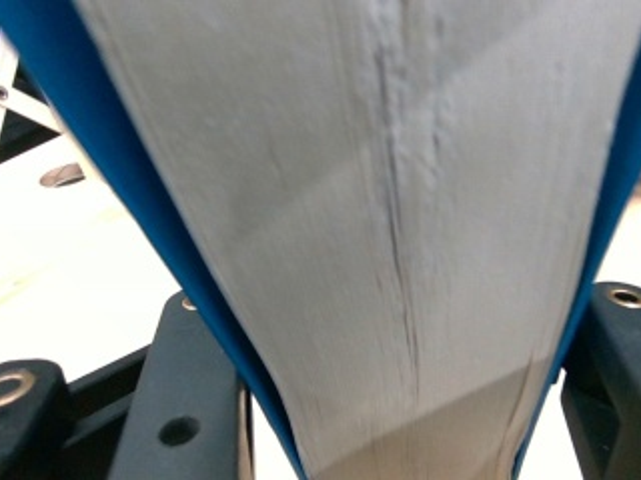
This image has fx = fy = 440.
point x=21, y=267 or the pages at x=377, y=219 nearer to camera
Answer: pages at x=377, y=219
